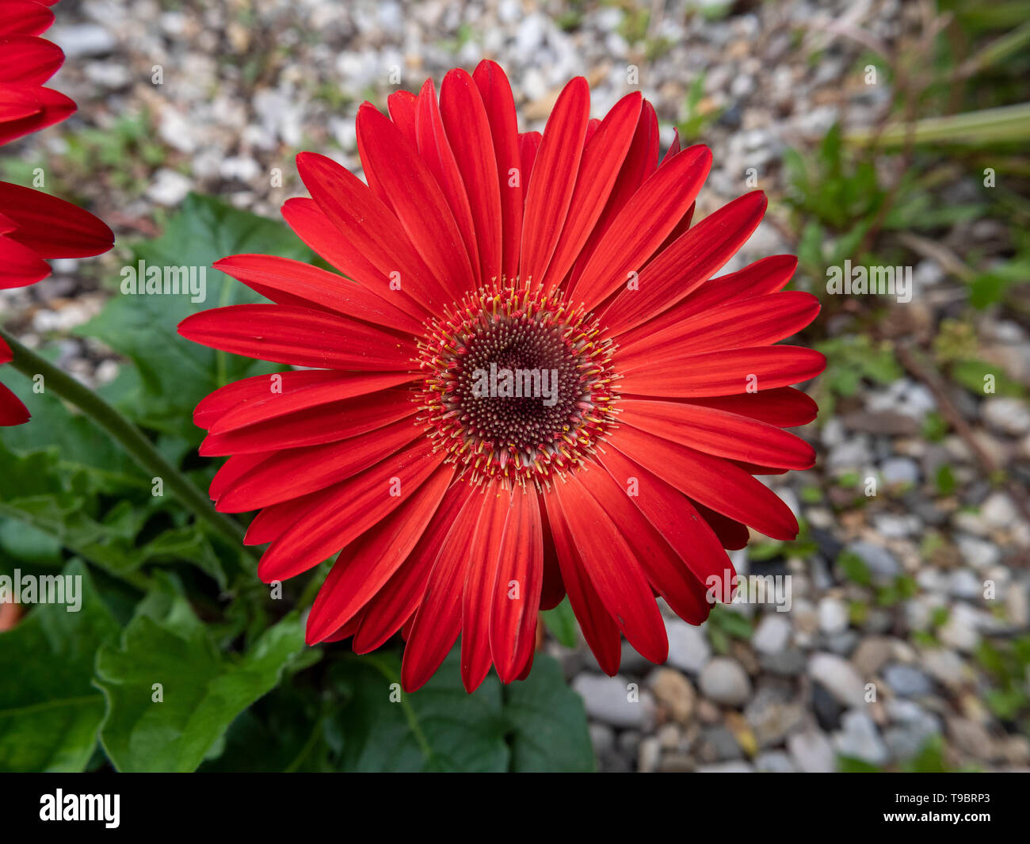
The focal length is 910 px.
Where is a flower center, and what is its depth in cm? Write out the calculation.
Location: (515, 384)
Opposite edges: (462, 300), (570, 469)
Apparent size = sqrt((570 - 462)^2 + (469 - 300)^2) = 201 px
Actual size ≈ 3.5 cm
Distance from the camera = focal length * actual size / apparent size = 910 * 3.5 / 201 = 15.8 cm
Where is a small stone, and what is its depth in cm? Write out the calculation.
Location: (611, 700)
Opposite edges: (573, 680), (646, 721)
Apparent size = sqrt((646 - 573)^2 + (721 - 680)^2) = 84 px
Actual size ≈ 2.0 cm
Distance from the camera = focal length * actual size / apparent size = 910 * 2.0 / 84 = 21.7 cm
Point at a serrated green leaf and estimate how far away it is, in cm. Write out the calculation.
Location: (182, 687)
Opposite edges: (100, 731), (299, 624)
Apparent size = sqrt((299 - 100)^2 + (731 - 624)^2) = 226 px
Actual size ≈ 3.8 cm
Distance from the camera = focal length * actual size / apparent size = 910 * 3.8 / 226 = 15.3 cm
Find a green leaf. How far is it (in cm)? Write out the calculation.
Location: (459, 719)
Opposite edges: (340, 713), (585, 727)
Apparent size = sqrt((585 - 340)^2 + (727 - 713)^2) = 245 px
Actual size ≈ 4.8 cm
Distance from the camera = focal length * actual size / apparent size = 910 * 4.8 / 245 = 17.8 cm
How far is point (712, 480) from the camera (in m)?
0.133
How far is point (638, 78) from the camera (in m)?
0.295
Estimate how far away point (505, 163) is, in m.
0.139
